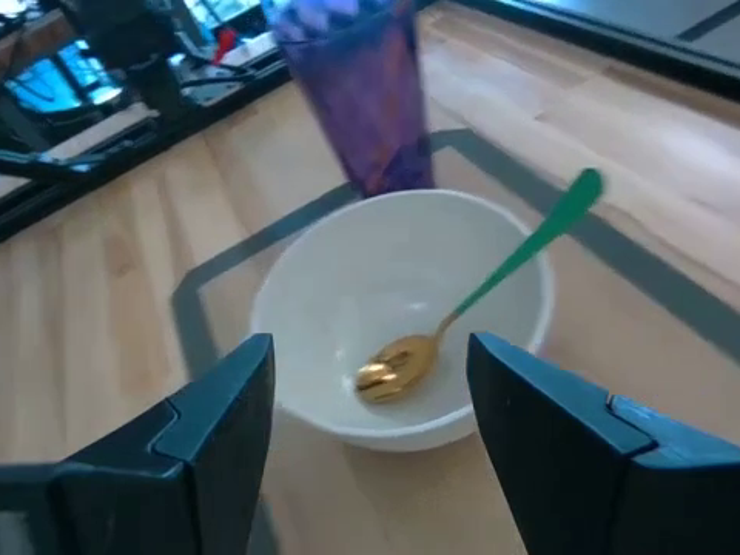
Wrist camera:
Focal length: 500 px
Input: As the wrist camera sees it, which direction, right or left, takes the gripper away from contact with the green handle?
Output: Left.
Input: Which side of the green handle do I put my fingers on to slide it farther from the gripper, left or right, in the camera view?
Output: Left.
